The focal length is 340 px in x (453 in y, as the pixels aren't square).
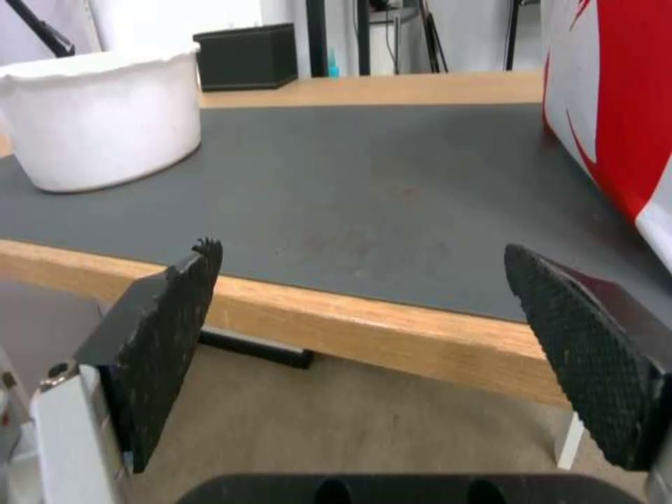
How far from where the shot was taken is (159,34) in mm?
959

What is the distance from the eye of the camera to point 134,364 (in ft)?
0.26

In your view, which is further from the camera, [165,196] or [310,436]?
[310,436]

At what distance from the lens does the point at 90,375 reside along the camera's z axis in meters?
0.07

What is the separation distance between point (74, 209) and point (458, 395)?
3.525 ft

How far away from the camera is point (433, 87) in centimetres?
64.2

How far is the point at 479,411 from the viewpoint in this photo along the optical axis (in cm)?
105.7

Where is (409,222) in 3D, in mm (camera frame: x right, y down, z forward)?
(61, -18, 294)

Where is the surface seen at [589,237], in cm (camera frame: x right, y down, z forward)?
(18.9, -0.6, 25.5)

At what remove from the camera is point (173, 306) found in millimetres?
96

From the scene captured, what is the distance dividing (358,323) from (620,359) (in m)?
0.16

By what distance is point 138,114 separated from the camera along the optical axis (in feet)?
1.21

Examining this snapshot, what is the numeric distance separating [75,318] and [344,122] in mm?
1192

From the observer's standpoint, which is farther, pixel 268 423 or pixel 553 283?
pixel 268 423

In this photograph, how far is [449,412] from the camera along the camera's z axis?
3.502 ft

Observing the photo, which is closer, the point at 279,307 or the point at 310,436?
the point at 279,307

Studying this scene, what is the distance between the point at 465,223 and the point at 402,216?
0.174ft

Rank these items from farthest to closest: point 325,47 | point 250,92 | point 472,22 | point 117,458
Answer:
point 472,22, point 325,47, point 250,92, point 117,458

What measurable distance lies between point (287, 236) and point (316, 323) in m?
0.08

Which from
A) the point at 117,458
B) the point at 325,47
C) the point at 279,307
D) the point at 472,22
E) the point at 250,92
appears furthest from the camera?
the point at 472,22

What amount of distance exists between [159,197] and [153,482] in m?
0.93

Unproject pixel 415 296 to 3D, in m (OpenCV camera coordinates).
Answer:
(0.053, 0.024, 0.232)

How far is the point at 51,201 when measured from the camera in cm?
40.2
